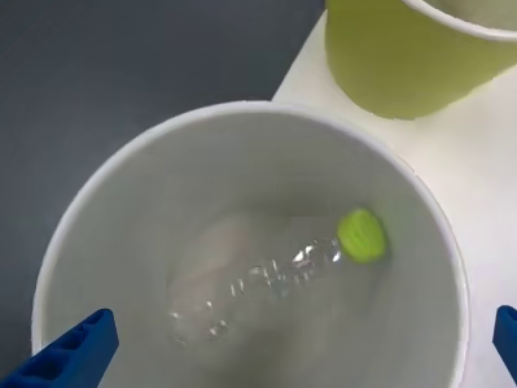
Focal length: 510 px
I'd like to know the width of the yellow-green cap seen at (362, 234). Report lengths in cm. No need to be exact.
3 centimeters
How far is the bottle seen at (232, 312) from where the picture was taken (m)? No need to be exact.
0.45 meters
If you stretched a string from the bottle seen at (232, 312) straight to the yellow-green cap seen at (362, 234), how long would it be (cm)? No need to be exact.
19 centimeters
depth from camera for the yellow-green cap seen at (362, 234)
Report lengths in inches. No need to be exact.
12 inches
